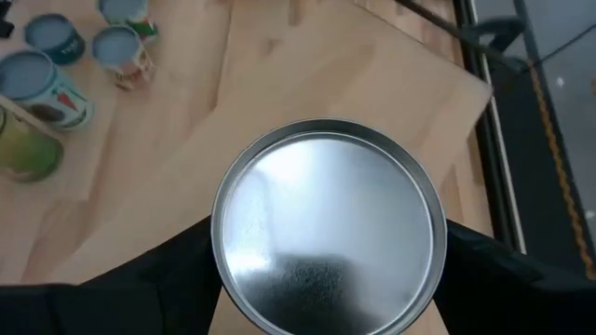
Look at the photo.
(1) In camera-relative terms, what left/right, up/down and forward/back movement carries the green-labelled can at pixel (32, 150) to the position of the silvery cylindrical metal can at pixel (121, 55)?
Solution: 0.078 m right / 0.125 m up / 0.043 m forward
(2) Is the 0.08 m finger gap too small to fit the silvery cylindrical metal can at pixel (121, 55)?
Solution: nope
